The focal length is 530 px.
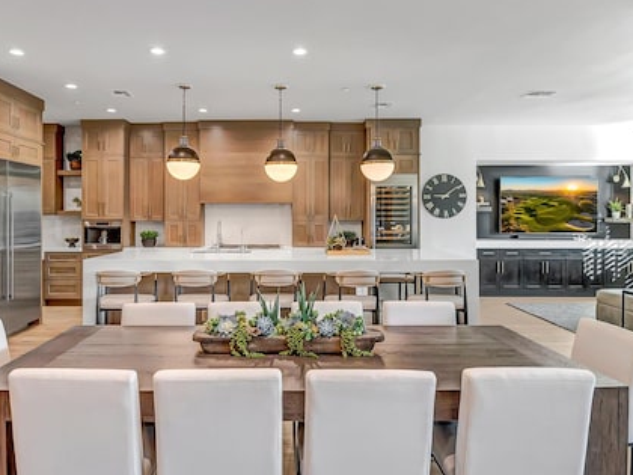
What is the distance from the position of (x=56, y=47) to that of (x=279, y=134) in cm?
386

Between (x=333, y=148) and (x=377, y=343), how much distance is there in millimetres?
5654

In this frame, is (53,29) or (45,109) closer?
(53,29)

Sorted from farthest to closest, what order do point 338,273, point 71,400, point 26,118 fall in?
1. point 26,118
2. point 338,273
3. point 71,400

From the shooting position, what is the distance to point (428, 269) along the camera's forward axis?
5167 millimetres

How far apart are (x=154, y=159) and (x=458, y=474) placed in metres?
6.86

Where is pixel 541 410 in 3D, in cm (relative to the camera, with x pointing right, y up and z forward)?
(79, -61, 196)

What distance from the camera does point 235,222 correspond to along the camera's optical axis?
8.22m

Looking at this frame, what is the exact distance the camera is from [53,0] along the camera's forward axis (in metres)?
3.35

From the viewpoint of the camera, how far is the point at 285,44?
4.40 metres

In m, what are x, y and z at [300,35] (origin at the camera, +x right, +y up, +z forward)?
(-0.13, 1.62, 4.19)

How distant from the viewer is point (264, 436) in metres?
1.89

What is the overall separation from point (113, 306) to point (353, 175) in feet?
14.8

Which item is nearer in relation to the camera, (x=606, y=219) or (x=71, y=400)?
(x=71, y=400)

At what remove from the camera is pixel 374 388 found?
1.87 m

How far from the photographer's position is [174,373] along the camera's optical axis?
1.83 meters

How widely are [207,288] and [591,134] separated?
6884mm

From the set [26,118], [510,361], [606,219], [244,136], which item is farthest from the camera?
[606,219]

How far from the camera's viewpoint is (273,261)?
5077mm

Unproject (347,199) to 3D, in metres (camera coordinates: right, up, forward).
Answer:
(0.46, 0.57, 8.07)

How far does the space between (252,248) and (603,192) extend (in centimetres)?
624

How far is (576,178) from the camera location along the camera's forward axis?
955 centimetres
